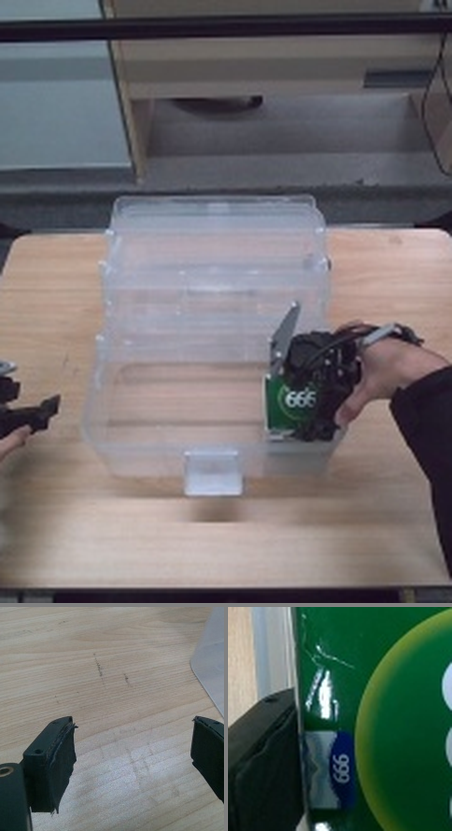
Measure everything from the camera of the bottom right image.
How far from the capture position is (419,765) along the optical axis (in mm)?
77

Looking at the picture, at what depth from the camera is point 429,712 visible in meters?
0.07

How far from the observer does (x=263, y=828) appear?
0.256 feet

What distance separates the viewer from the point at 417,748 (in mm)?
76

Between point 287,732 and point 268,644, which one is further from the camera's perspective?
point 268,644

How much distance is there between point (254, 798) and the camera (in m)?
0.07

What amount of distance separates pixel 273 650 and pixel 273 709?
4.85 inches

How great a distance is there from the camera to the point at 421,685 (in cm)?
7.4

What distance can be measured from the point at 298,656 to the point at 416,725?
2.4 centimetres

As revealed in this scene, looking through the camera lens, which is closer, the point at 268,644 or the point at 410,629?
the point at 410,629

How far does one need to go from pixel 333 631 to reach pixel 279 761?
2.5 cm

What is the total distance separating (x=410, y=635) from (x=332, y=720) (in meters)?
0.02

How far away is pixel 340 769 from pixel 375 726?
11mm

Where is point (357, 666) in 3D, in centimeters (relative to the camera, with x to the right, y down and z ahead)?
(0.3, -0.9, 7.7)

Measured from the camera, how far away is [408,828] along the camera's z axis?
0.08 meters

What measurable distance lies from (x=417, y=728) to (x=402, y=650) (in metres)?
0.01

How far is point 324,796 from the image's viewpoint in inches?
3.31

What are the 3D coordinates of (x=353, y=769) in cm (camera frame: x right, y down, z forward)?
(0.3, 0.9, 8.1)

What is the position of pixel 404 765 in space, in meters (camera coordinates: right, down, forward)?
(0.012, 0.009, 0.078)

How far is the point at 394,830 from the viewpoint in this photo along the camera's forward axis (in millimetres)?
81
